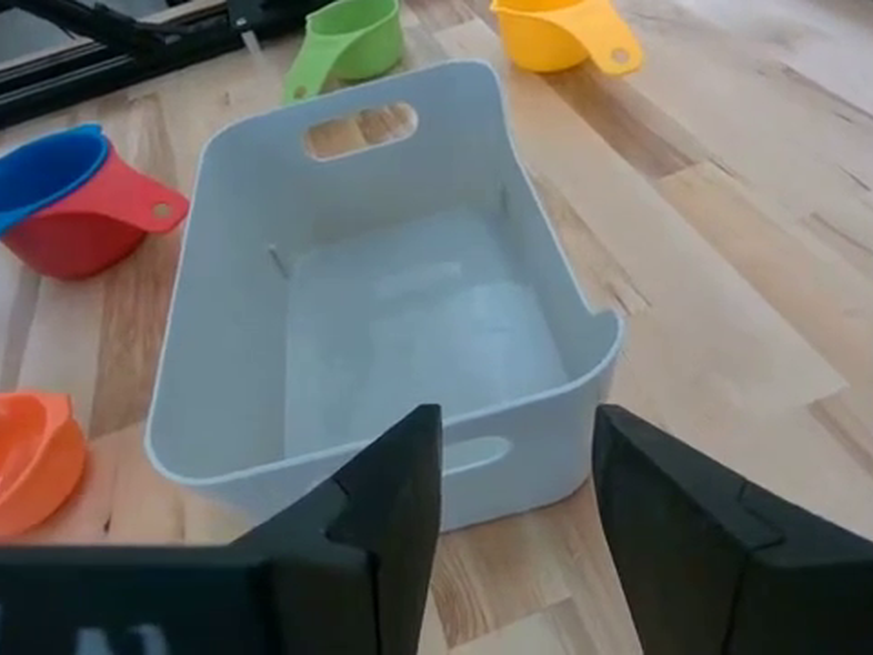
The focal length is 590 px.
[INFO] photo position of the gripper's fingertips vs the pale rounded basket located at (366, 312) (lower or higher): Lower
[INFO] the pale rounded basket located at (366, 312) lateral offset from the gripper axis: Left: 6 cm
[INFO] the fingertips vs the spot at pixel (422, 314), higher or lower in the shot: Lower
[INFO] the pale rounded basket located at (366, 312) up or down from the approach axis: Down
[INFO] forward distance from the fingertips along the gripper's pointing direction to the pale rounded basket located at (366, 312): 18 cm
